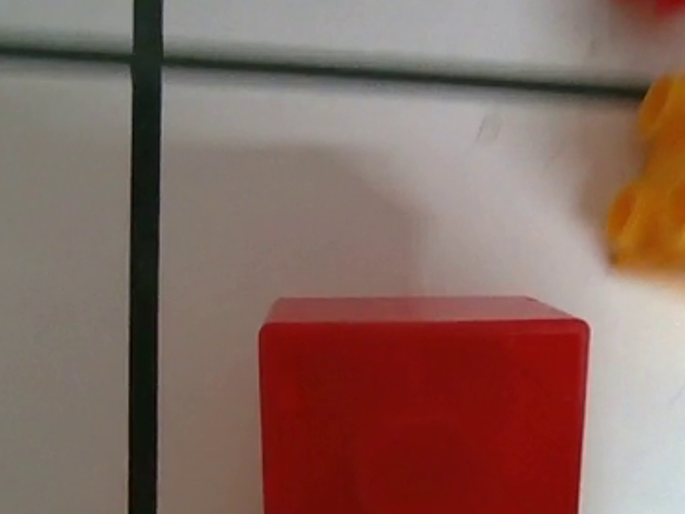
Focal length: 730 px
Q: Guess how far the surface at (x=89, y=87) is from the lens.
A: 10.2 cm
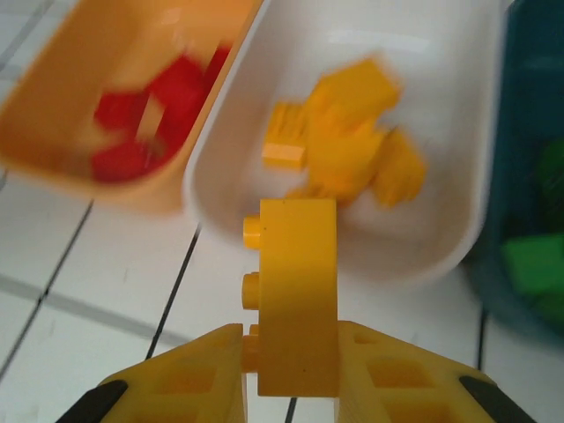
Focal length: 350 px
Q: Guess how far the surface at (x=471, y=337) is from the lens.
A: 20.7 cm
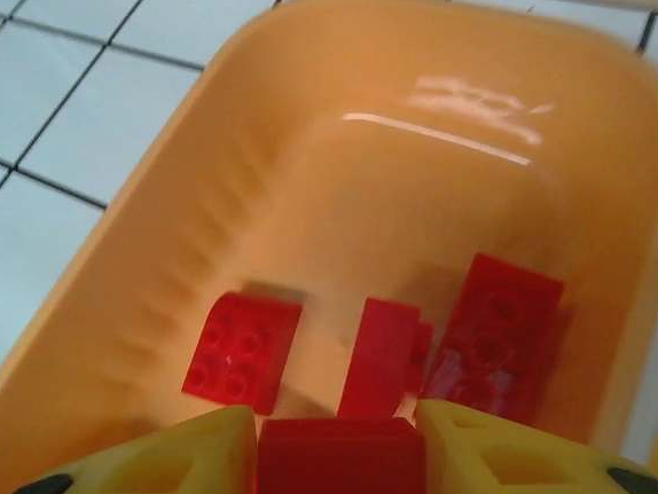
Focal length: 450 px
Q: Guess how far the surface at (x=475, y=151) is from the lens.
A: 20.4 cm
